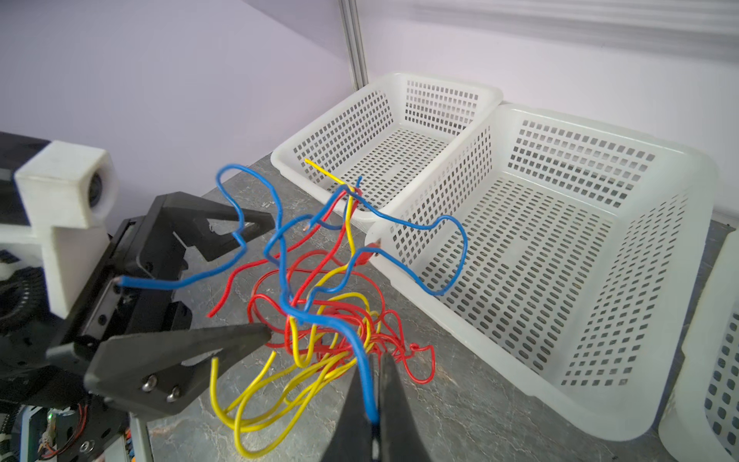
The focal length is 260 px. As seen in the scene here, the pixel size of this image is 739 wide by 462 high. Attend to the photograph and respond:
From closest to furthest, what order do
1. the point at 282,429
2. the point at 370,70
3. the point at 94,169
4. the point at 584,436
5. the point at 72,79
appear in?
the point at 94,169
the point at 584,436
the point at 282,429
the point at 72,79
the point at 370,70

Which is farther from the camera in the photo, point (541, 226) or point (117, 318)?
point (541, 226)

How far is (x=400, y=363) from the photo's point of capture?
31.3 cm

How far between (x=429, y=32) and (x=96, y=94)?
635 millimetres

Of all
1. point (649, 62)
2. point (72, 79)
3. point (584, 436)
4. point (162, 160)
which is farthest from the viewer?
point (162, 160)

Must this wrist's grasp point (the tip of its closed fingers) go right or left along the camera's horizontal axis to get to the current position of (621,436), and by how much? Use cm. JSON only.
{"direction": "right", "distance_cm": 16.4}

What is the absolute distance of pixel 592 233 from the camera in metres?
0.366

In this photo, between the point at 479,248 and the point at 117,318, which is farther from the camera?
the point at 479,248

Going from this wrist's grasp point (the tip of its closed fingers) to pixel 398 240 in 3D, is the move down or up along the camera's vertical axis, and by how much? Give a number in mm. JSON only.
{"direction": "up", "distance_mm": 28}

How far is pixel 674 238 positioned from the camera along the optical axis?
257 mm

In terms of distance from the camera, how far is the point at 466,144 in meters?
0.383

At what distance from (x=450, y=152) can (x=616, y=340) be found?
0.843 ft

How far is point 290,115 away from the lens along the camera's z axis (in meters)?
0.697

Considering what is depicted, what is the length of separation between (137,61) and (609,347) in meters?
0.774

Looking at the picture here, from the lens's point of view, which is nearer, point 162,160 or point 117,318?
point 117,318

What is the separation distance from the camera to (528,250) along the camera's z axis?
0.367 metres

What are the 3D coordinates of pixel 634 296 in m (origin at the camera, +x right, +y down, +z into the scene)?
(0.255, 0.068, 0.252)

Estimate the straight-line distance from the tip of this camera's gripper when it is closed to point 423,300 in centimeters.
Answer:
16.1

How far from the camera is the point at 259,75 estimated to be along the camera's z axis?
606 millimetres

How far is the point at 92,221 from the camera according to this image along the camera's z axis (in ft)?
0.427

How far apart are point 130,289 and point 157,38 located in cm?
51.4

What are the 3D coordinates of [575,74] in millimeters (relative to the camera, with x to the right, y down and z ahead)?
(326, -223, 417)

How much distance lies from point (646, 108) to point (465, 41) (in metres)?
0.314

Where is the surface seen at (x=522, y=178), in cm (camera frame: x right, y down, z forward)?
(25.6, -6.9, 44.7)

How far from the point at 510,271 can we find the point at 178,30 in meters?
0.689

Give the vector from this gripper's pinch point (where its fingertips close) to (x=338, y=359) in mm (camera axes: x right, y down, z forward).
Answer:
(-26, 50, 107)

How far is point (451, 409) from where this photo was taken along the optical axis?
27.9 centimetres
